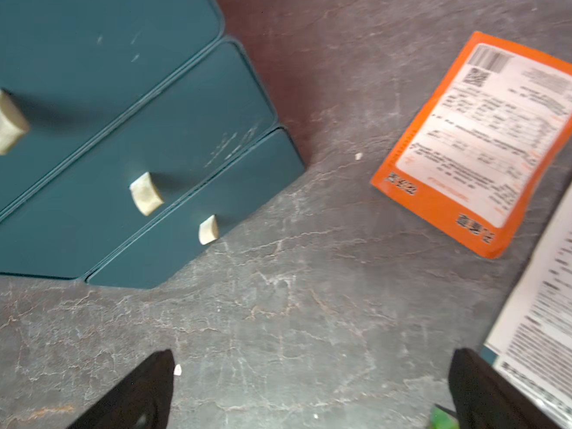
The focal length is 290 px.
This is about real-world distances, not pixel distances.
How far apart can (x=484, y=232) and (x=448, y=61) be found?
0.524ft

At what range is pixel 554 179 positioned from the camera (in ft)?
0.694

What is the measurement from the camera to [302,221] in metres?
0.269

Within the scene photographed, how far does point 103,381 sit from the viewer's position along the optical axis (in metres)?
0.289

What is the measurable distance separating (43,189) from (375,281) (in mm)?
219

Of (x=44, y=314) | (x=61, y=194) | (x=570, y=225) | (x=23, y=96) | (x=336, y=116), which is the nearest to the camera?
(x=23, y=96)

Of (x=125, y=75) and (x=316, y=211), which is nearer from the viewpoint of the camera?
(x=125, y=75)

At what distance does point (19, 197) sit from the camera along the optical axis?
0.152 meters

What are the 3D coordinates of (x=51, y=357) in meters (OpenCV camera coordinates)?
(-0.233, 0.134, 0.317)

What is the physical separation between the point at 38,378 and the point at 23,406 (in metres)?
0.025

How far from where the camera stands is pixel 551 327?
0.189 m

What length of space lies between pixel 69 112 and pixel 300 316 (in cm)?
19.7

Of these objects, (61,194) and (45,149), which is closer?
(45,149)

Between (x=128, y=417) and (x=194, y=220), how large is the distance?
0.170m

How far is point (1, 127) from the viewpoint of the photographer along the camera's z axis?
0.358 feet

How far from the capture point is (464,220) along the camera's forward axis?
221 mm

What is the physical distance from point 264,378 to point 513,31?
365 millimetres

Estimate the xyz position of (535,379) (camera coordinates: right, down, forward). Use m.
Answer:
(0.165, 0.102, 0.184)

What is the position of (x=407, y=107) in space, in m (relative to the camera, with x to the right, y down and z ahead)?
(0.117, -0.096, 0.267)

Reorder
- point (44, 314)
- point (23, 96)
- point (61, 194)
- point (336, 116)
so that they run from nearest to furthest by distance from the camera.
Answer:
1. point (23, 96)
2. point (61, 194)
3. point (336, 116)
4. point (44, 314)

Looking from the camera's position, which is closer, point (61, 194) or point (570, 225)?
point (61, 194)

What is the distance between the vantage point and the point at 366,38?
0.303m

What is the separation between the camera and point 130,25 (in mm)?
119
